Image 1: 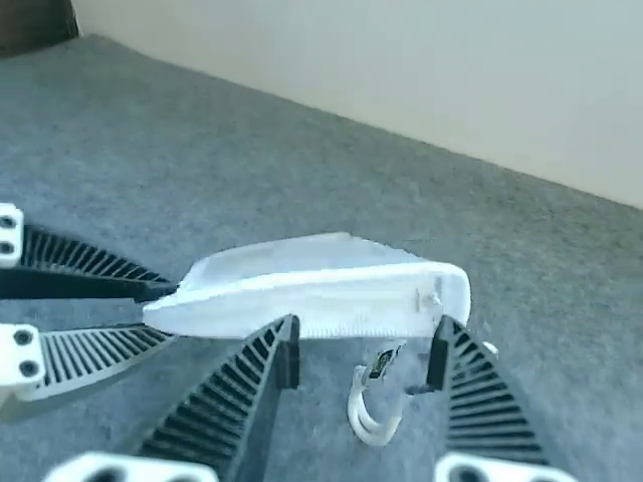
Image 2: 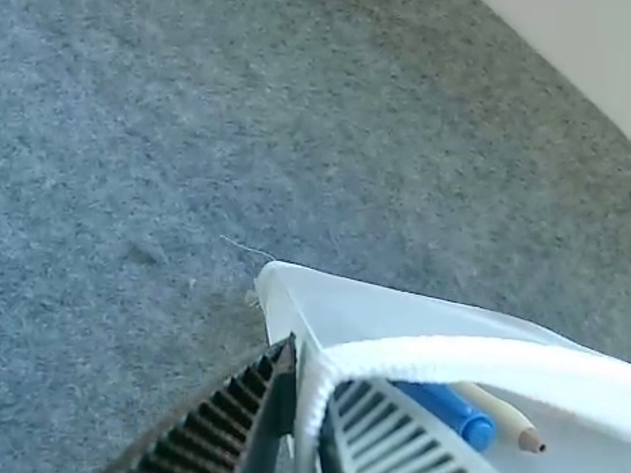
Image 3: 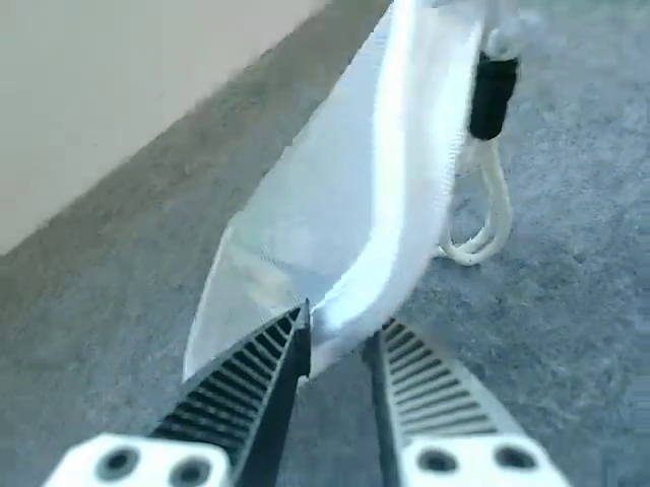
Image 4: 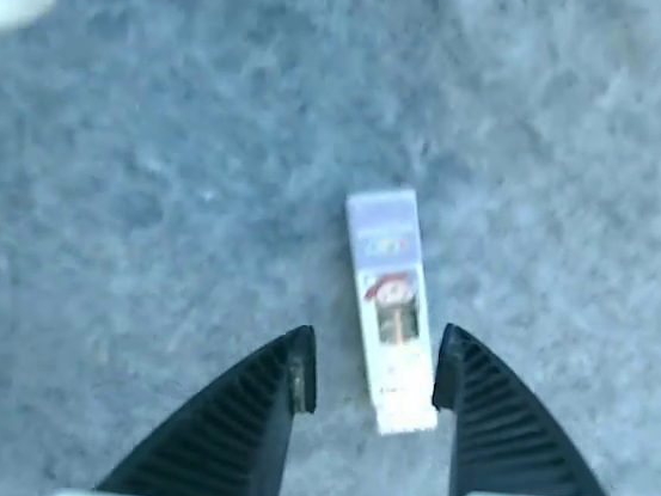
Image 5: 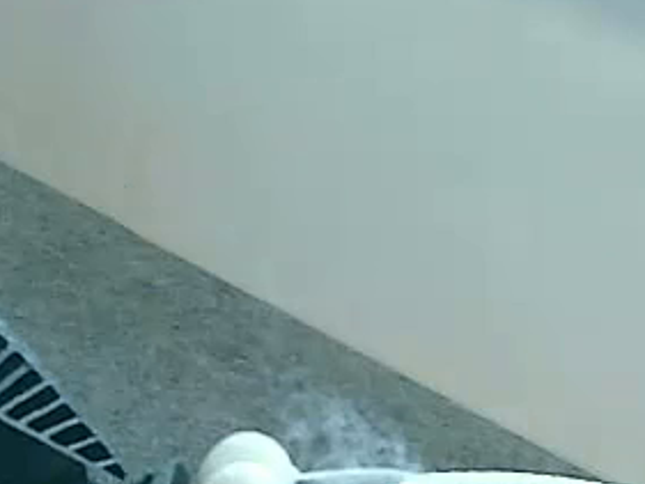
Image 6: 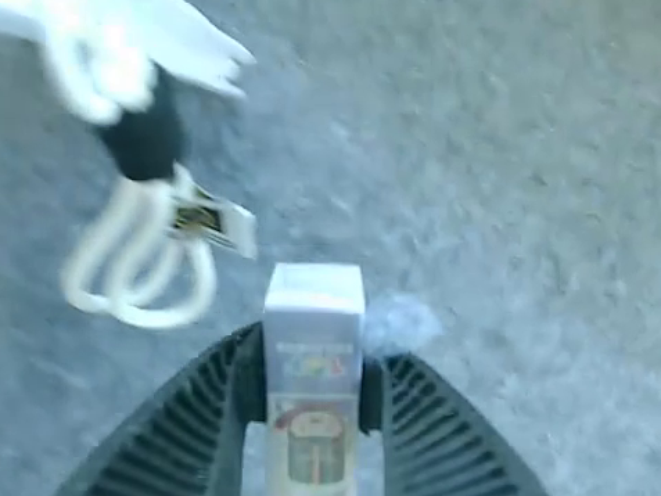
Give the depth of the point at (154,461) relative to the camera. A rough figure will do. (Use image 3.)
7 centimetres
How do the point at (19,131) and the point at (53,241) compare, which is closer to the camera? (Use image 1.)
the point at (53,241)
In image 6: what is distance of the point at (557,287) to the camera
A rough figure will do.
27 centimetres
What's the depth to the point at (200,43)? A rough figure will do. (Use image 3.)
46 centimetres
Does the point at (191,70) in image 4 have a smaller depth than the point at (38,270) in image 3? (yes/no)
yes
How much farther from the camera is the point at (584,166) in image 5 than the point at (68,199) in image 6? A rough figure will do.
22 centimetres
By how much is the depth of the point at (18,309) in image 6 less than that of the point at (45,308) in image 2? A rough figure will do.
5 centimetres
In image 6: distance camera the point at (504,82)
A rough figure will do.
30 centimetres
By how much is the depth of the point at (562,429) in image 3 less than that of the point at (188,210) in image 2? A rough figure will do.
16 centimetres
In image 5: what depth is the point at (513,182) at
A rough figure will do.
50 centimetres
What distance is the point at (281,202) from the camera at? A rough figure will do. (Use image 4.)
16 centimetres
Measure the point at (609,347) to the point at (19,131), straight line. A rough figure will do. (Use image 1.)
60 centimetres
